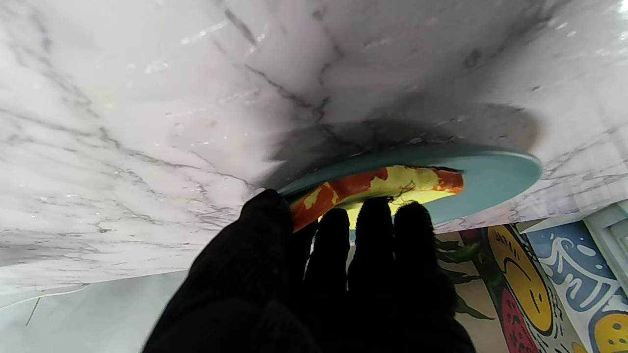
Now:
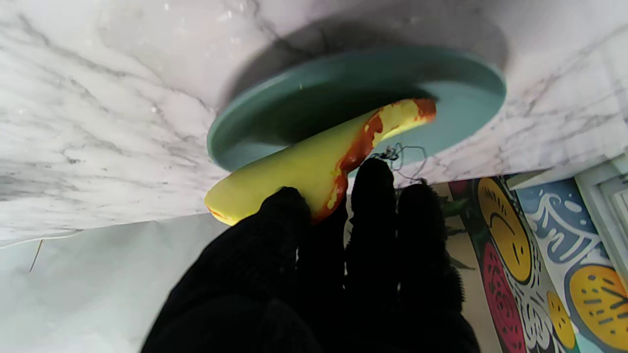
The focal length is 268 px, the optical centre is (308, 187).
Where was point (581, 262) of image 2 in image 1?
[603, 309]
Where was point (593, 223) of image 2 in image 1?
[610, 268]
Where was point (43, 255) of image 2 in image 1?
[42, 307]
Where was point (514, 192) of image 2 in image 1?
[524, 235]
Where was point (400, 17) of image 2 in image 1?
[448, 117]
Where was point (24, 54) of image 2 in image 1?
[93, 154]
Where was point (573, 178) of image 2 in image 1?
[582, 221]
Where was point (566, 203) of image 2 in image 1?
[579, 246]
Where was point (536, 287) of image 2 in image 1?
[560, 338]
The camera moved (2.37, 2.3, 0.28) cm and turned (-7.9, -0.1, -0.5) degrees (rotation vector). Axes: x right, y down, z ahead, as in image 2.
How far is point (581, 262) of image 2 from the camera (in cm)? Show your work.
Match in image 1: (603, 309)
Lens distortion: too large to triangulate
Depth ≈ 64.9 cm
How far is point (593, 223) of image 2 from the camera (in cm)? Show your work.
Match in image 1: (610, 268)
Lens distortion: too large to triangulate
Depth ≈ 66.5 cm
